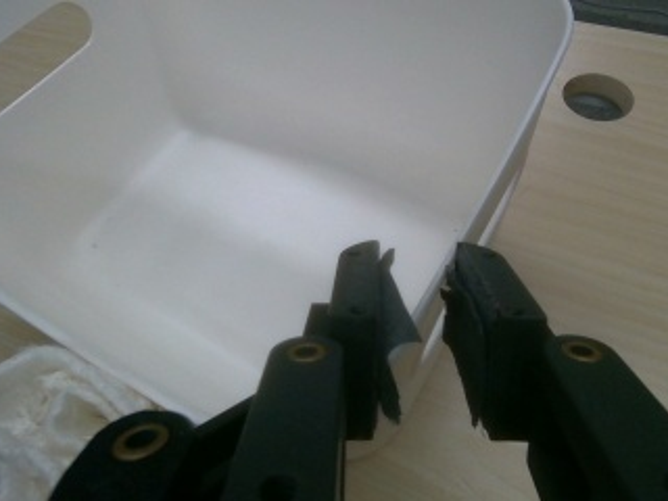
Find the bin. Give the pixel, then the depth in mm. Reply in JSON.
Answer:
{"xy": [299, 63], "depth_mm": 269}

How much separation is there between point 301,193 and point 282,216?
0.065 feet

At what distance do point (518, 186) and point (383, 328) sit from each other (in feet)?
0.77

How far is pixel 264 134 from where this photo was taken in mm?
311

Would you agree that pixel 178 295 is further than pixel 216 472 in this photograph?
Yes

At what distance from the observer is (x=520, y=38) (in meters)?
0.19

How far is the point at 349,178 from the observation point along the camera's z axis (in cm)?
29.1

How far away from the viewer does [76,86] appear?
28.4 cm

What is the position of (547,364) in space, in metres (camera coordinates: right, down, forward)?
(0.032, 0.017, 0.065)

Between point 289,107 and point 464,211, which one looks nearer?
point 464,211

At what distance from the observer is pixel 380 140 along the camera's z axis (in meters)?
0.27

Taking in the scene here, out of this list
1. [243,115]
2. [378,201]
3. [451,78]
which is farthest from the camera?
[243,115]

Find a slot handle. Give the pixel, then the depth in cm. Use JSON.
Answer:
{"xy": [17, 55], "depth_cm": 42.9}

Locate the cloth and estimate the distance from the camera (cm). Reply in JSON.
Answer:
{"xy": [26, 408], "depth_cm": 23.6}

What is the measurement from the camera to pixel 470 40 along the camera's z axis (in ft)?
0.67

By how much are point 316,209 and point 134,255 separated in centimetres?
11.7

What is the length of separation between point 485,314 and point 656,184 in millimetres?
267

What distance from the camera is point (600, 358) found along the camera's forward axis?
0.07 metres

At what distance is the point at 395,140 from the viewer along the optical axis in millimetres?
263

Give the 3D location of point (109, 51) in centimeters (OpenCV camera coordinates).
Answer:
(-13.6, -12.2, 28.8)
